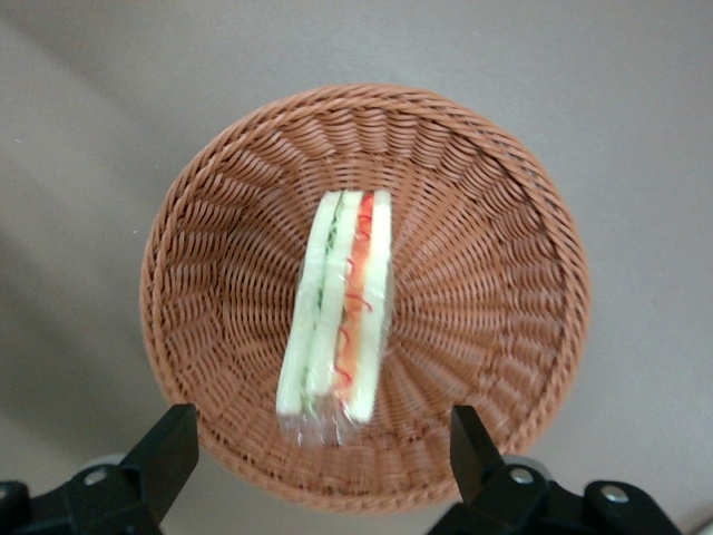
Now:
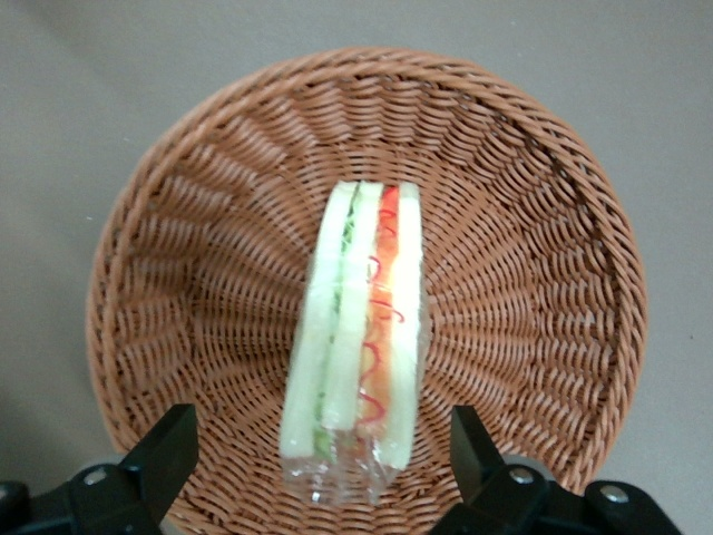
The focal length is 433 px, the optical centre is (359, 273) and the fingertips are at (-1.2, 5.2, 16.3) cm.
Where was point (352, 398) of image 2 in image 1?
[328, 371]
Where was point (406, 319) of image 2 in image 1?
[373, 308]
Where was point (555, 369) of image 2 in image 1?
[520, 336]
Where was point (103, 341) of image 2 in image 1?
[153, 330]
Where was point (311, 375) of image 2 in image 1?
[298, 354]
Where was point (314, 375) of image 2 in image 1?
[301, 354]
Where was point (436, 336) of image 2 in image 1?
[416, 313]
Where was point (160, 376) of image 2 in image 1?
[199, 353]
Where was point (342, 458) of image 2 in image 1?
[321, 414]
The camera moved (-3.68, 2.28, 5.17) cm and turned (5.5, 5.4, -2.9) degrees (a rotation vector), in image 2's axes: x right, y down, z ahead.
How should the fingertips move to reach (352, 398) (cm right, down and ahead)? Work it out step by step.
In image 1: (328, 371)
Lens distortion: small
Corrected for the turn = (328, 371) rotated by (-5.5, -5.4, 2.9) degrees = (279, 414)
Parallax in x = 279 − 352 = -73 px
Pixels from centre = 279 − 359 = -80 px
Depth = (focal length × move right − pixels from centre × move ahead) ÷ parallax = (433 × (-3.68) − (-80) × 5.17) ÷ (-73) = (-1593.44 − (-413.6)) ÷ (-73) = -1179.84 ÷ (-73) = 16.2 cm
Right of the camera = (x − centre x) × depth ÷ focal length = (352 − 359) × 16.2 ÷ 433 = -0.3 cm
Down from the camera = (y − centre y) × depth ÷ focal length = (398 − 273) × 16.2 ÷ 433 = 4.7 cm
Offset = (right, down, depth) − fingertips = (-0.3, 4.7, 16.2) − (-1.2, 5.2, 16.3) = (0.9, -0.5, -0.1) cm
Between the fingers? yes
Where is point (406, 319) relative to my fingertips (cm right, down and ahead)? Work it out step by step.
In image 1: (373, 308)
Lens distortion: small
Corrected for the turn = (373, 308) rotated by (-5.5, -5.4, 2.9) degrees = (329, 350)
Parallax in x = 329 − 406 = -77 px
Pixels from centre = 329 − 359 = -30 px
Depth = (focal length × move right − pixels from centre × move ahead) ÷ parallax = (433 × (-3.68) − (-30) × 5.17) ÷ (-77) = (-1593.44 − (-155.1)) ÷ (-77) = -1438.34 ÷ (-77) = 18.7 cm
Right of the camera = (x − centre x) × depth ÷ focal length = (406 − 359) × 18.7 ÷ 433 = 2.0 cm
Down from the camera = (y − centre y) × depth ÷ focal length = (319 − 273) × 18.7 ÷ 433 = 2.0 cm
Offset = (right, down, depth) − fingertips = (2.0, 2.0, 18.7) − (-1.2, 5.2, 16.3) = (3.2, -3.2, 2.4) cm
Between the fingers? no
